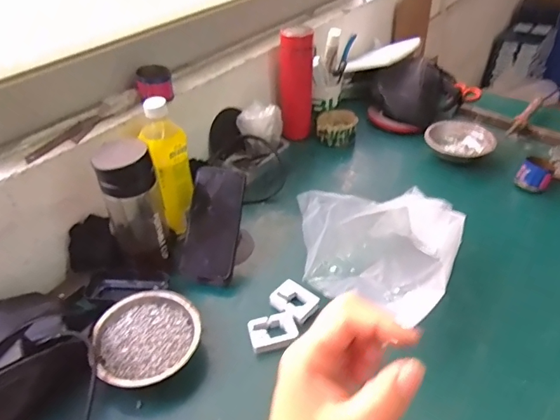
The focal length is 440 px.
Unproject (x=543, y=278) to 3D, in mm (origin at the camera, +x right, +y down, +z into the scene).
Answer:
(379, 98, 639)

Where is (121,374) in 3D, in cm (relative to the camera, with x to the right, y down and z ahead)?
(-18.3, 18.9, 51.3)

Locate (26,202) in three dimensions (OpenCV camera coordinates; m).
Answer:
(-0.330, -0.010, 0.579)

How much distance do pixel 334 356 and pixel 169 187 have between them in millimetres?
484

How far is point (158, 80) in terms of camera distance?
0.678 m

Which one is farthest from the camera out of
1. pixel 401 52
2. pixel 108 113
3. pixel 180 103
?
pixel 401 52

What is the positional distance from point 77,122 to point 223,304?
0.338 meters

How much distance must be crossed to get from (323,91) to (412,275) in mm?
462

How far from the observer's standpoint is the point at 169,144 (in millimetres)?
641

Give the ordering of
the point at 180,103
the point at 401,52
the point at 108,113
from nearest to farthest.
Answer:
the point at 108,113
the point at 180,103
the point at 401,52

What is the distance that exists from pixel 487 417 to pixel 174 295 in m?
0.397

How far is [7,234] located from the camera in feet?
1.912

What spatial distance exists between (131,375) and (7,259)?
253 millimetres

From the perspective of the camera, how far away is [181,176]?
0.676m

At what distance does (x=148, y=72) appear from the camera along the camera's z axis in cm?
67.5

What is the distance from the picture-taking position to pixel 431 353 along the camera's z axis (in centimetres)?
54.4

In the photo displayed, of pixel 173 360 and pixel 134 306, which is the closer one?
pixel 173 360

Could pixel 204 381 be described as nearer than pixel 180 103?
Yes

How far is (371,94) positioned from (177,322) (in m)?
0.734

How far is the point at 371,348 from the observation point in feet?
0.850

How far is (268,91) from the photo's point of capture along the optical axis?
2.960ft

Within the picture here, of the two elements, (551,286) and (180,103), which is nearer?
(551,286)

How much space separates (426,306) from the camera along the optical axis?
51.7cm
